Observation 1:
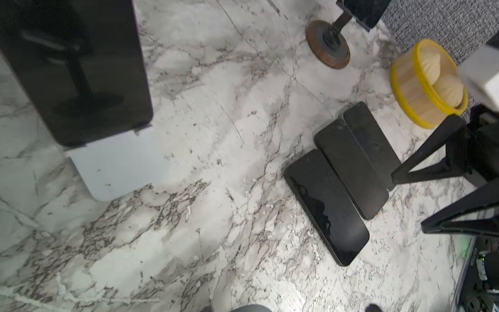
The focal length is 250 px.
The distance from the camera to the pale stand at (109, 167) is 0.251 meters.
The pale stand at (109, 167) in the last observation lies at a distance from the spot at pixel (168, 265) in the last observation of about 0.102 meters.
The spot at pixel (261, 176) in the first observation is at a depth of 0.309 meters.
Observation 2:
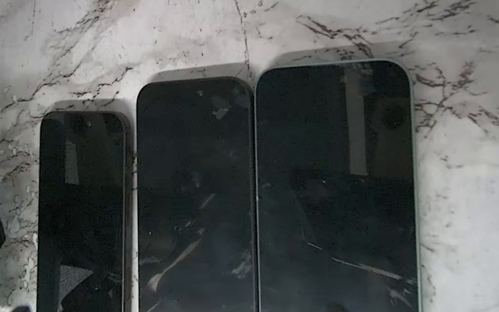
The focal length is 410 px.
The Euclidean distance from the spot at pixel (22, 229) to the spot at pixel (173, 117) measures 0.146 meters.
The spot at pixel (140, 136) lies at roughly 0.236 meters from the camera.
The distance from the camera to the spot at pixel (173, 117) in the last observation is 0.228 meters.
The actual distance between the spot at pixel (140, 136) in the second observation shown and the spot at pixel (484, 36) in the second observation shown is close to 0.174 meters.
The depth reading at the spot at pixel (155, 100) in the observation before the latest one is 0.299 meters.
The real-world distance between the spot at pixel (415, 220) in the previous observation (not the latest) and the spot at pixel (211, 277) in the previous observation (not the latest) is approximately 0.347 meters.
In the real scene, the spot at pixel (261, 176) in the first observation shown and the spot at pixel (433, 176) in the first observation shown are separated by 0.194 meters, point to point.
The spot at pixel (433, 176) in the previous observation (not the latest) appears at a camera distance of 0.231 meters.
